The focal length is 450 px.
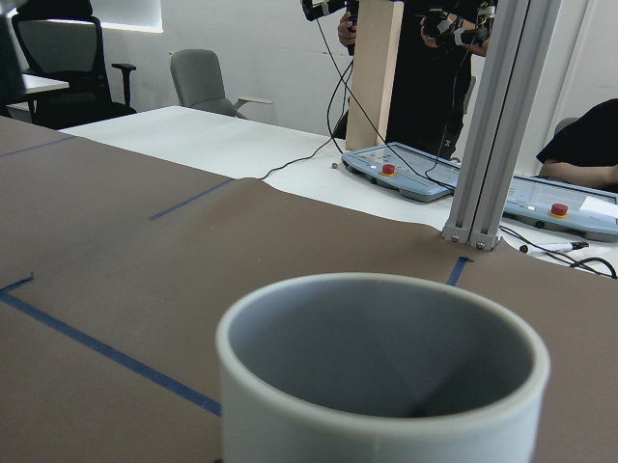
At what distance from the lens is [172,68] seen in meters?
1.964

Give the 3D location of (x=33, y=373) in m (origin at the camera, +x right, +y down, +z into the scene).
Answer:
(-0.227, 0.118, 0.364)

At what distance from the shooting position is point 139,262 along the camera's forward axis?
521mm

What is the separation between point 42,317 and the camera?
0.426 m

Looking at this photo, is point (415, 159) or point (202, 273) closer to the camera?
point (202, 273)

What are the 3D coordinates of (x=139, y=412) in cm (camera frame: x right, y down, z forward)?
(-12.9, 13.8, 33.8)

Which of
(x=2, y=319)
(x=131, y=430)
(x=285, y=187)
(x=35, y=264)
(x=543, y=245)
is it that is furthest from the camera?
(x=285, y=187)

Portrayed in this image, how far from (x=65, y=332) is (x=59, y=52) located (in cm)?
285.2

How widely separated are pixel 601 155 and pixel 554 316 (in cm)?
106.6

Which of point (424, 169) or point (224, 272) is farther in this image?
point (424, 169)

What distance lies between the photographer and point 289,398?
99 millimetres

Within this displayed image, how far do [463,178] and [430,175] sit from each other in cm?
50.8

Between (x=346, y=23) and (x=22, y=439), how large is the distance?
1181mm

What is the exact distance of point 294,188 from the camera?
1.014m

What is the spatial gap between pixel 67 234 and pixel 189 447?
0.370m

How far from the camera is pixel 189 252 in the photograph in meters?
0.547

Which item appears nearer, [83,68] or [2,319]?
[2,319]

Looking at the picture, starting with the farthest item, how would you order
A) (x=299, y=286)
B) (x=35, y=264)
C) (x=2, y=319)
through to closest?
(x=35, y=264) → (x=2, y=319) → (x=299, y=286)

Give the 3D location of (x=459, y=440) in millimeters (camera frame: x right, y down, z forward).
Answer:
(32, 45, 96)

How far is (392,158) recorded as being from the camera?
1.138 m

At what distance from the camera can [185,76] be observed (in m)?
2.024

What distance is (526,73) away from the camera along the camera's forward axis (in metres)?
0.478

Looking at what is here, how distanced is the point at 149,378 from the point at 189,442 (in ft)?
0.242
